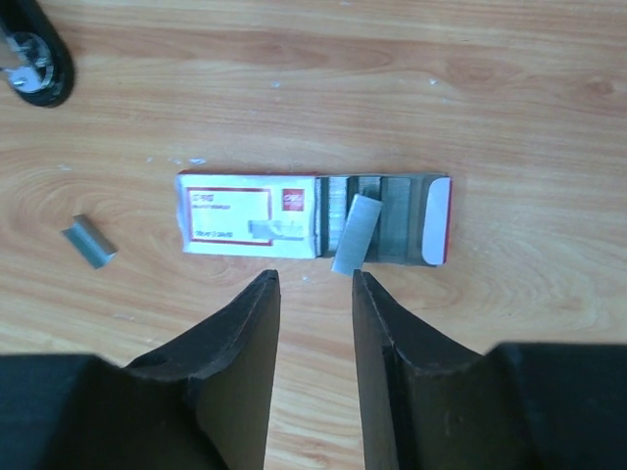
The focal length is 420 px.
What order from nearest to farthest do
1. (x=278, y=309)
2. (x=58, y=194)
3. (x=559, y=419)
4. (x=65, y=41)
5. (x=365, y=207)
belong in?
(x=559, y=419), (x=278, y=309), (x=365, y=207), (x=65, y=41), (x=58, y=194)

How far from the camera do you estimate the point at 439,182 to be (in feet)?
0.570

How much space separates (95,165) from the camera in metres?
0.222

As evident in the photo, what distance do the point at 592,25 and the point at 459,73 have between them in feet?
0.165

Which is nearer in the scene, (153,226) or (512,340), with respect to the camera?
(512,340)

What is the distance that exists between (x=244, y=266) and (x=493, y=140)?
0.130 m

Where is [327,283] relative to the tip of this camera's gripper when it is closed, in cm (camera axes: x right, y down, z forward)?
(1.2, 0.7, 5.7)

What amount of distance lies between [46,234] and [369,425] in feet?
0.723

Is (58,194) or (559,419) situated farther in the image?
(58,194)

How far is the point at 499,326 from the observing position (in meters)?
0.192

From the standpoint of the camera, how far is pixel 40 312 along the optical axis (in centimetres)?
25.3

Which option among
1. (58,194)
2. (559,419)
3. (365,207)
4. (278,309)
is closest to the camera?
(559,419)

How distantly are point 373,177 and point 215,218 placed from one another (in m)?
0.077

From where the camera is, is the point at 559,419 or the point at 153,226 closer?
the point at 559,419

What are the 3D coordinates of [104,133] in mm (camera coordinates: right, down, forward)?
(-108, -53, 217)

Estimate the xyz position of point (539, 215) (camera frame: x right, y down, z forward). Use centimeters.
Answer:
(9.6, -0.8, 17.8)

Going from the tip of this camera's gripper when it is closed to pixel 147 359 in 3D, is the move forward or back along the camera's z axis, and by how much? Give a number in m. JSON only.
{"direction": "back", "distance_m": 0.075}

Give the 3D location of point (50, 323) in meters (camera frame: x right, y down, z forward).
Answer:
(-0.159, 0.054, 0.253)

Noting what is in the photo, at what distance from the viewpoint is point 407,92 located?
17.9 centimetres

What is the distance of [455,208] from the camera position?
18.5 cm

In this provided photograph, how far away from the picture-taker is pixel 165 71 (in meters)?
0.202

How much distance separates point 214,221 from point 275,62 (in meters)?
0.079

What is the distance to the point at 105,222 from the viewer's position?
0.228 m

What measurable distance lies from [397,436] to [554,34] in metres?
0.168

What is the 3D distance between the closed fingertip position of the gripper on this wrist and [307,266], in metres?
0.058

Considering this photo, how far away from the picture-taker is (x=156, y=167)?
0.214 metres

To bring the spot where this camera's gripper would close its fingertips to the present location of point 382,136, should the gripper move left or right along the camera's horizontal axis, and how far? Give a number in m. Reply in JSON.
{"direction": "right", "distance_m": 0.036}
